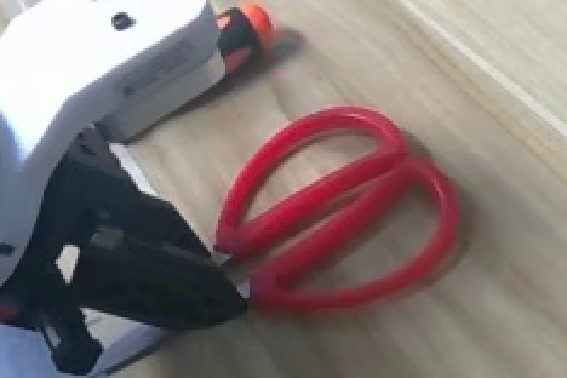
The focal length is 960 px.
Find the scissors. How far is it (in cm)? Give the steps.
Position in the image: (357, 195)
Endpoints: (250, 271), (425, 158)
Apparent size = √((425 - 250)² + (271 - 158)²) = 208 px
Real size ≈ 7.7 cm
Distance = focal length × real size / apparent size = 960 × 7.7 / 208 = 35.5 cm
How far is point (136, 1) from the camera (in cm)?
26.1
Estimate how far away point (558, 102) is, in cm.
35.9
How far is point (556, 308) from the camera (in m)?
0.313
